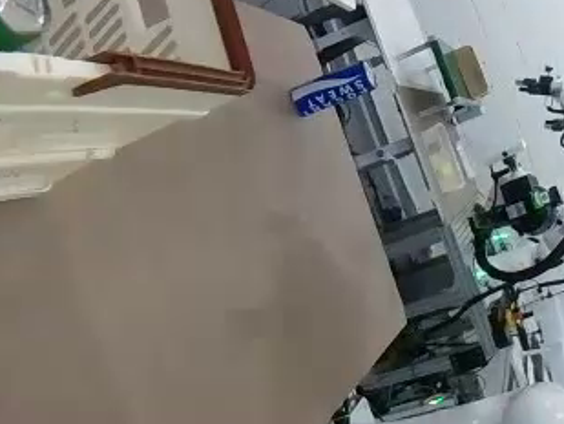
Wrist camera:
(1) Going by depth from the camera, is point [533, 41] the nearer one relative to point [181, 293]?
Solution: no
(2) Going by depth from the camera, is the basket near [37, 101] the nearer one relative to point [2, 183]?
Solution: yes
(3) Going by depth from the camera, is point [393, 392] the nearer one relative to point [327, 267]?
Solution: no
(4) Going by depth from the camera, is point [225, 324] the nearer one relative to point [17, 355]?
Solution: no
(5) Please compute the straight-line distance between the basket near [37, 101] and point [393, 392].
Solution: 2763 mm
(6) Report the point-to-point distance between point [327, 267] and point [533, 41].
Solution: 3168 mm
